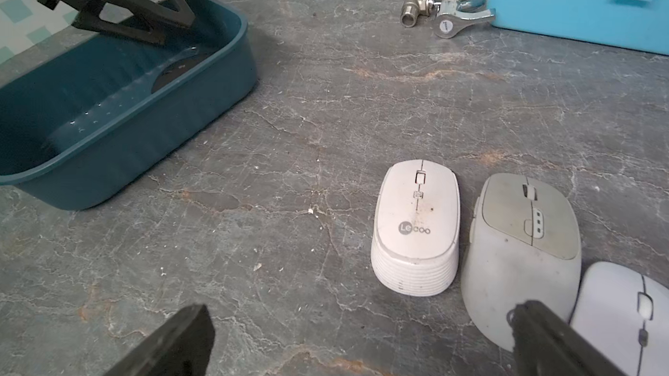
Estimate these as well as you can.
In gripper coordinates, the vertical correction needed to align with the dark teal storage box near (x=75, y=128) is 58mm down.
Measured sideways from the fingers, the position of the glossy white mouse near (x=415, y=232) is 33mm right.
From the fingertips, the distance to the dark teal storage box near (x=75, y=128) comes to 428mm.
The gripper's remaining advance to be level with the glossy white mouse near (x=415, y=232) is 103mm.
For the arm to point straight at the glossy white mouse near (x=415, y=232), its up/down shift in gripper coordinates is 53mm down.
